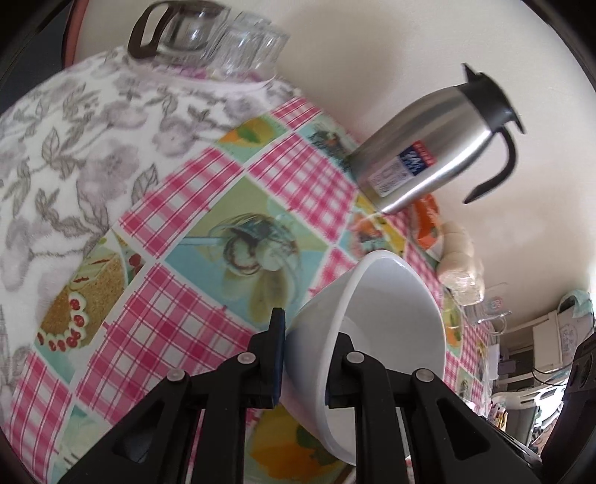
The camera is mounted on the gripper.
Can you tell me whether pixel column 402, row 356 or pixel column 175, row 104 is closer to the camera?
Answer:
pixel column 402, row 356
Which one is closer up, pixel column 277, row 160 or pixel column 259, row 445?
Answer:
pixel column 259, row 445
Quick one: pixel column 295, row 93 nearer the lens than pixel column 202, row 325? (Y/N)
Answer:
N
please estimate depth for pixel column 126, row 177
Round it.
Answer:
0.15 m
Distance between pixel column 126, row 177 and pixel column 202, row 325 please
Round it.
Answer:
0.14 m
how far is pixel column 402, row 356 from pixel column 175, row 104 in real life
Round it.
Answer:
0.34 m
